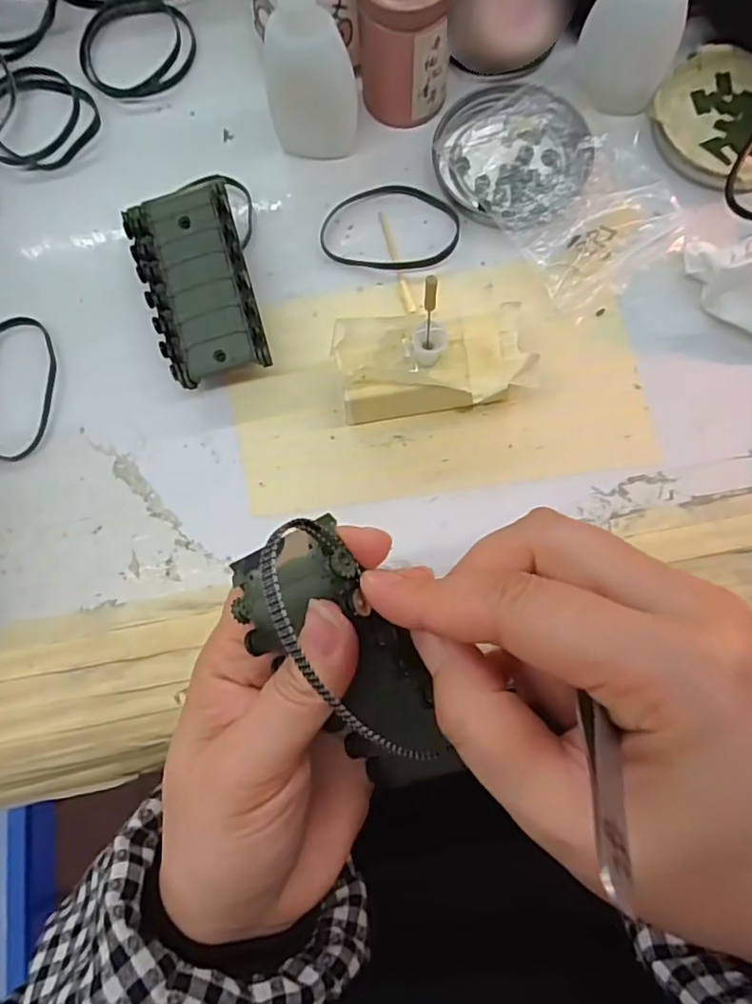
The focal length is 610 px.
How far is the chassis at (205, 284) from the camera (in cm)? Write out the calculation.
Endpoints: (168, 193), (223, 373)
Actual size: about 9.0 cm
Size in the image = sqrt((223 - 168)^2 + (373 - 193)^2) = 188 px
Depth = focal length * actual size / size in the image = 610 * 9.0 / 188 = 29.2 cm
